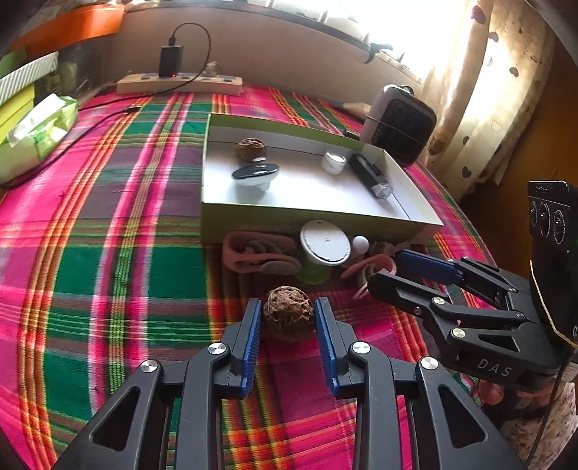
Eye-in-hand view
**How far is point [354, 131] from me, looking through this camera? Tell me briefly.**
Somewhere near 42.9 centimetres.

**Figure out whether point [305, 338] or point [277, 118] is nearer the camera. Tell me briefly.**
Should be point [305, 338].

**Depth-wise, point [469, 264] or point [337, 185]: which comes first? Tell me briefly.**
Point [469, 264], by the look of it.

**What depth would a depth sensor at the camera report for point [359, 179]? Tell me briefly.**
27.6 centimetres, roughly.

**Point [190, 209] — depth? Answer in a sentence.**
It's 16.2 centimetres away.

